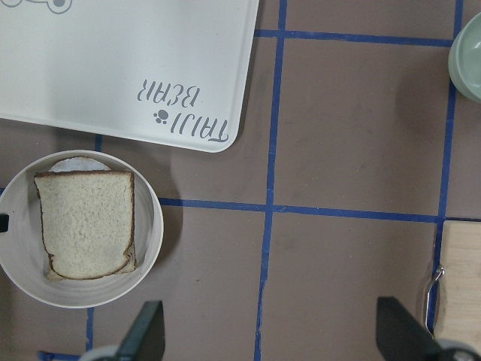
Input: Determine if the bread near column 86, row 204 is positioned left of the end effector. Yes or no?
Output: Yes
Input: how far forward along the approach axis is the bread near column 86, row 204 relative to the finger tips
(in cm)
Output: 28.4 cm
